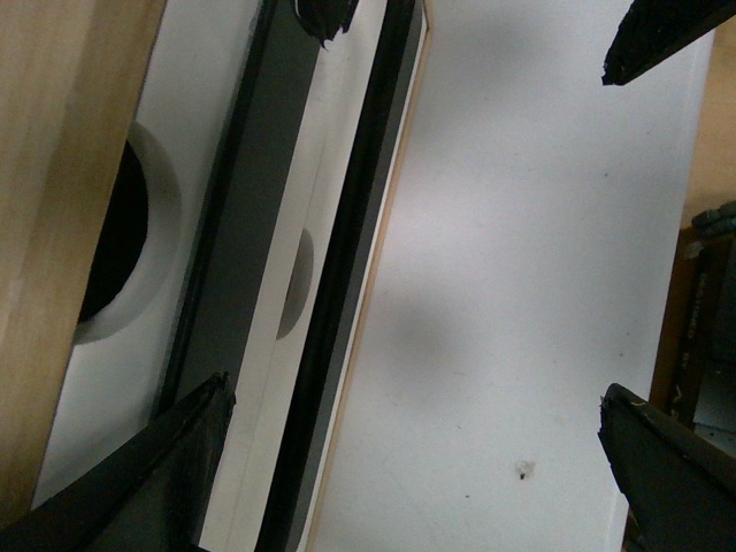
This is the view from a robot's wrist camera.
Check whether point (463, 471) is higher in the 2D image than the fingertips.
No.
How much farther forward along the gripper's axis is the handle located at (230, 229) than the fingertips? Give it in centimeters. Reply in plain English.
1.6 cm or so.
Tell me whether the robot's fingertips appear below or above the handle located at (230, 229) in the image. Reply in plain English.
The robot's fingertips appear below the handle located at (230, 229) in the image.
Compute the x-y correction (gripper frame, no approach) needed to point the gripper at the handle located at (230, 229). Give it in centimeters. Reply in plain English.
Shift it 3.9 cm to the left and 2.9 cm up.
